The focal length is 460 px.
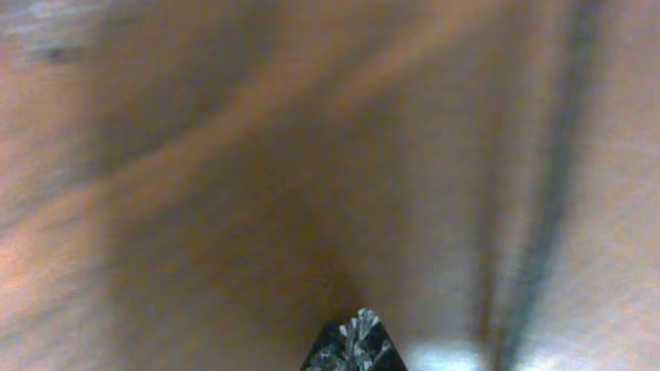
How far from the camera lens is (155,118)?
90mm

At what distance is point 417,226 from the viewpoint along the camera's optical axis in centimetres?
9.4

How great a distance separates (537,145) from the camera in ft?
0.300

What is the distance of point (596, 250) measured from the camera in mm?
94

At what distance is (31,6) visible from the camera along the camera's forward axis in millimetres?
87

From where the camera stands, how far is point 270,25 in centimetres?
8.8

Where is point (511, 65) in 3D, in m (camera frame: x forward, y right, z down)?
(0.089, 0.036, -0.024)

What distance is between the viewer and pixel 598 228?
94 millimetres

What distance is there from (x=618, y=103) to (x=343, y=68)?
0.056m

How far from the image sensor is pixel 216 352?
9.7 cm

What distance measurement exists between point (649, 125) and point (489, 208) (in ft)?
0.119

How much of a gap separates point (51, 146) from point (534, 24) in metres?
0.098

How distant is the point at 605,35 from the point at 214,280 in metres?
0.093

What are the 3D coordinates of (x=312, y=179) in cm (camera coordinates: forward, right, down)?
(9.2, -0.3, -0.1)

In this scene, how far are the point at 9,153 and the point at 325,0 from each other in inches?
2.71

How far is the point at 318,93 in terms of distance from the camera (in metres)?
0.090

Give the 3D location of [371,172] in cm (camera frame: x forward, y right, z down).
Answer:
(9.2, 0.8, -0.3)
